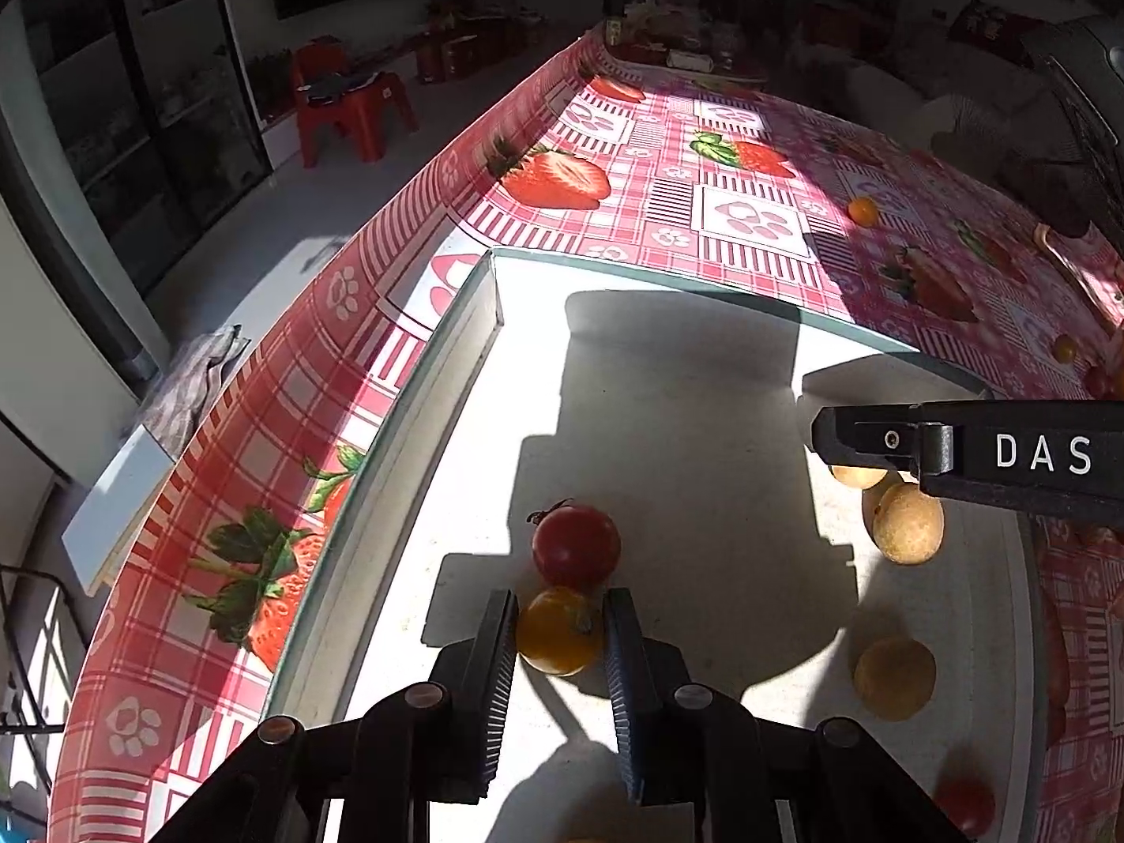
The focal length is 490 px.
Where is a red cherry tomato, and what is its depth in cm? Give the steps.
Position in the image: (576, 546)
Edge pixels: (559, 502), (591, 587)
Size in pixels = sqrt((591 - 559)^2 + (587 - 502)^2) = 91 px
True size: about 2.3 cm
Distance from the camera = focal length * true size / size in pixels = 490 * 2.3 / 91 = 12.4 cm
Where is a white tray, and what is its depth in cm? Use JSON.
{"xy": [663, 404], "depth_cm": 16.6}
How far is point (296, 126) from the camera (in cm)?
139.4
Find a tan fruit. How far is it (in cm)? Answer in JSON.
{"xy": [896, 675], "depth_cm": 10.0}
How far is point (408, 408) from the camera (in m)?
0.13
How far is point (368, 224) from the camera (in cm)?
14.0
